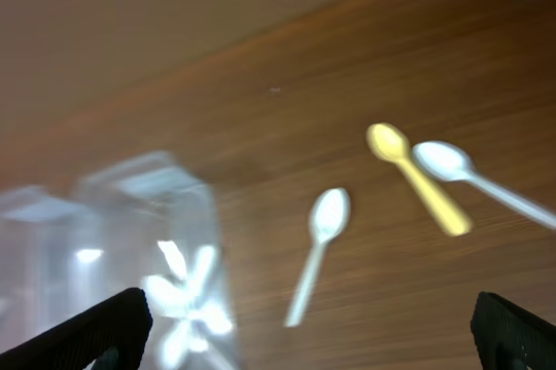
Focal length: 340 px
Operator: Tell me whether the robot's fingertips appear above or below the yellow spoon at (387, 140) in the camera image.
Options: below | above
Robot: below
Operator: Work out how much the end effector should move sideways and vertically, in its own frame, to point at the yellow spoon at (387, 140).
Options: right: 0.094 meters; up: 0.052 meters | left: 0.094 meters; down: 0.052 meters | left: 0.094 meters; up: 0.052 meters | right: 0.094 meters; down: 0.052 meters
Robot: right: 0.094 meters; down: 0.052 meters
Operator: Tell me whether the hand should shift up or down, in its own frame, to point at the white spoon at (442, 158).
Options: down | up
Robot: down
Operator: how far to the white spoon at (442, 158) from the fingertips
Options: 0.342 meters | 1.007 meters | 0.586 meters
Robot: 0.342 meters
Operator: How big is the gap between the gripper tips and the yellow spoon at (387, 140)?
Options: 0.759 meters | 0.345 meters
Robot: 0.345 meters
